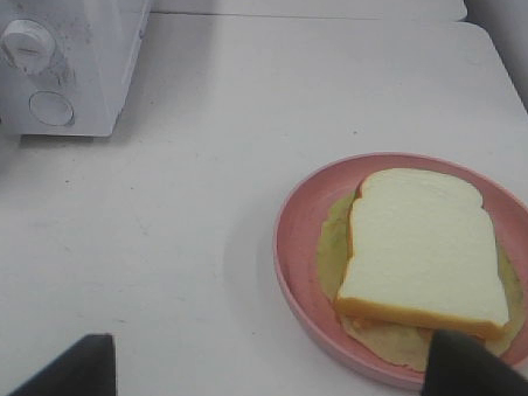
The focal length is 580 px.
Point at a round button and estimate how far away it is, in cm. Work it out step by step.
Pixel: (51, 108)
Endpoints: (29, 108), (73, 108)
Size in the image = 73 - 29 = 44 px
Real size ≈ 3.7 cm
Depth = focal length * real size / size in the image = 580 * 3.7 / 44 = 48.8 cm
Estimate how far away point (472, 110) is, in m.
0.590
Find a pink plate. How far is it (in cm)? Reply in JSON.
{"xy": [526, 242], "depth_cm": 44.3}
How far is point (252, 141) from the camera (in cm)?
54.6
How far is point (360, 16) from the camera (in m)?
0.706
